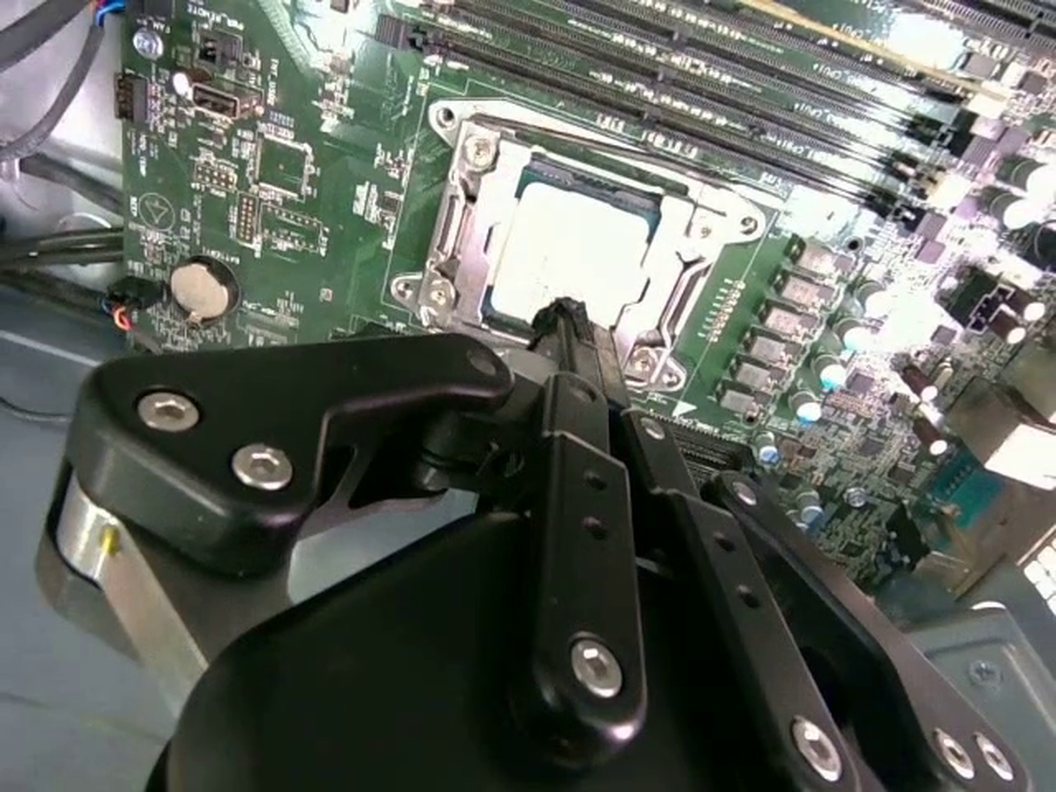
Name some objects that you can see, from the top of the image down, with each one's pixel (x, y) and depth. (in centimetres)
1. black memory slot: [688, 88], 17.7 cm
2. black memory slot: [718, 144], 18.4 cm
3. green circuit board: [292, 147], 19.9 cm
4. black cable: [38, 165], 22.5 cm
5. silver cylindrical capacitor: [1012, 212], 17.9 cm
6. black cable: [93, 254], 23.4 cm
7. silver cylindrical capacitor: [873, 297], 19.5 cm
8. silver cylindrical capacitor: [830, 370], 20.8 cm
9. silver cylindrical capacitor: [916, 380], 20.8 cm
10. silver cylindrical capacitor: [804, 403], 21.6 cm
11. silver cylindrical capacitor: [934, 443], 21.3 cm
12. silver cylindrical capacitor: [764, 447], 22.6 cm
13. silver cylindrical capacitor: [809, 505], 23.6 cm

